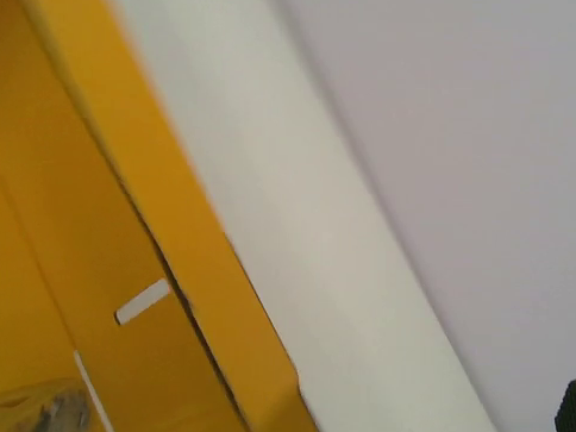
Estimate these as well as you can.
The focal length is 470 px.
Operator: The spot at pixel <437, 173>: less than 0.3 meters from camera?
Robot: no
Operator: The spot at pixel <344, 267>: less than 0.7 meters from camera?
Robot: yes
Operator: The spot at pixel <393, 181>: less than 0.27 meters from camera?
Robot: no
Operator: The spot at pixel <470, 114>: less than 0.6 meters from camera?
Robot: yes
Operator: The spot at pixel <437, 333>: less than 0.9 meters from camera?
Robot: yes
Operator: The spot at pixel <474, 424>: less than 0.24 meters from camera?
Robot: no
